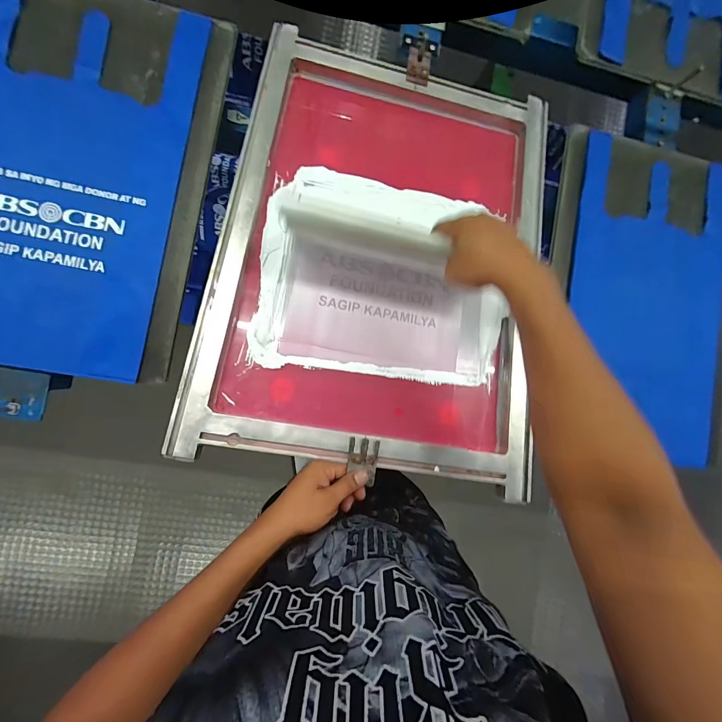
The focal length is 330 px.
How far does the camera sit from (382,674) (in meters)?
0.21

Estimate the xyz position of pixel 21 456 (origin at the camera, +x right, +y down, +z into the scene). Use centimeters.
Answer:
(-127.6, 35.8, 123.6)

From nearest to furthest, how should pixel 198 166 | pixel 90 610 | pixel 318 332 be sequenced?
pixel 318 332 < pixel 198 166 < pixel 90 610

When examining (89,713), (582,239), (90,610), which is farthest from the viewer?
(90,610)

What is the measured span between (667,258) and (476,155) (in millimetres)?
448

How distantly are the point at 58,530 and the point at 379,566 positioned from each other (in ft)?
4.97

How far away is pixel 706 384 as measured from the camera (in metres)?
0.62

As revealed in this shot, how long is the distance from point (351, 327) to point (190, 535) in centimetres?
122.7

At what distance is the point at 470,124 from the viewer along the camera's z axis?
516 millimetres

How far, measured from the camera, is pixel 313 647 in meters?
0.23

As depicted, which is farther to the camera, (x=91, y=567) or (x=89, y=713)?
(x=91, y=567)

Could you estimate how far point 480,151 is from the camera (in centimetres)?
51.5

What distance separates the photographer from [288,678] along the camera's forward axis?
0.661 ft

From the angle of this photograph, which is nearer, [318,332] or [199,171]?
[318,332]

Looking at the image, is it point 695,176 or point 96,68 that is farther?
point 695,176

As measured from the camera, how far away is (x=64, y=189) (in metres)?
0.50

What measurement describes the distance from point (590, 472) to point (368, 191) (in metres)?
0.48

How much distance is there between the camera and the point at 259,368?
0.45 metres

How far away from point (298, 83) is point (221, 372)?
0.48 metres

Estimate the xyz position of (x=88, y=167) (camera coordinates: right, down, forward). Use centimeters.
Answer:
(-41.9, -29.8, 50.6)

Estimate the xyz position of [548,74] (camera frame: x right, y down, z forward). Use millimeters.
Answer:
(399, -609, 699)

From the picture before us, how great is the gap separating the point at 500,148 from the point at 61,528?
1.77 m

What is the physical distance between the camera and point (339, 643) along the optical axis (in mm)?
236
